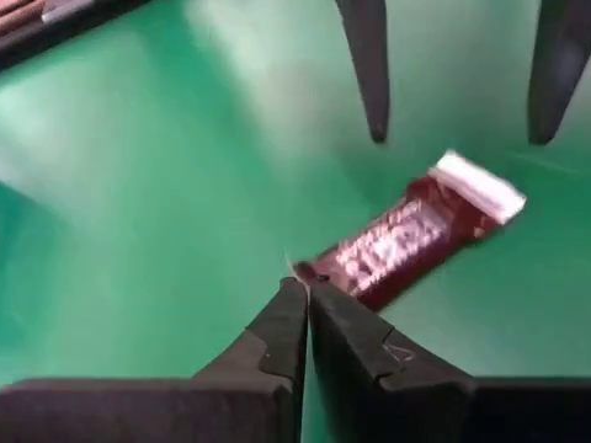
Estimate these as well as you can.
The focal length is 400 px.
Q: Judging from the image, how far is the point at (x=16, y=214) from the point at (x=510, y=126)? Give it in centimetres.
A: Best guess: 21.7 cm.
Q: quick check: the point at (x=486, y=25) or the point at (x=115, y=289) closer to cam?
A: The point at (x=115, y=289) is closer to the camera.
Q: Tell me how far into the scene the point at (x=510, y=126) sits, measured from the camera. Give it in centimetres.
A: About 14.2 cm.
